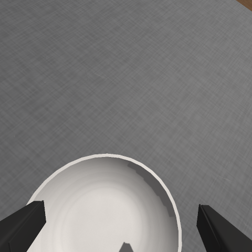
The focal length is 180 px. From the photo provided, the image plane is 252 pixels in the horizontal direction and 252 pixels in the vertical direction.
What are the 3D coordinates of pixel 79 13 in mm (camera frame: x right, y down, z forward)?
(-69, -170, 278)

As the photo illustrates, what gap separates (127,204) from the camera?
0.623 feet

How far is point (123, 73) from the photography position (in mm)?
250

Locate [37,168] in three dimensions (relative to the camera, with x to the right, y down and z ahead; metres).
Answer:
(-0.093, 0.044, 0.196)

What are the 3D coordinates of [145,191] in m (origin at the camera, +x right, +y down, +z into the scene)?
(0.021, 0.067, 0.185)

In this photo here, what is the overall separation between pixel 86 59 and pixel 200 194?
227 millimetres

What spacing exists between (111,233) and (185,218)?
0.269ft

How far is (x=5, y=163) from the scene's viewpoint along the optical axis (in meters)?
0.195

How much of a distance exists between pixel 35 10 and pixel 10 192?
0.246 metres

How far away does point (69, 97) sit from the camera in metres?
0.228

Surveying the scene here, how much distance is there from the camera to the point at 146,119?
230mm

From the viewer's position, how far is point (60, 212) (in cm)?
17.7

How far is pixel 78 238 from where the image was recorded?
17.5 cm

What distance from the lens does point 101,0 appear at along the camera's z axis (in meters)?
0.294

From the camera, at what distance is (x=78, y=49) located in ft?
0.838

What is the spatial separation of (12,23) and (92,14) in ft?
0.359

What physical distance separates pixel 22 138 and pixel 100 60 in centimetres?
13.9

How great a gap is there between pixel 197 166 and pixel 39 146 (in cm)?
18.5
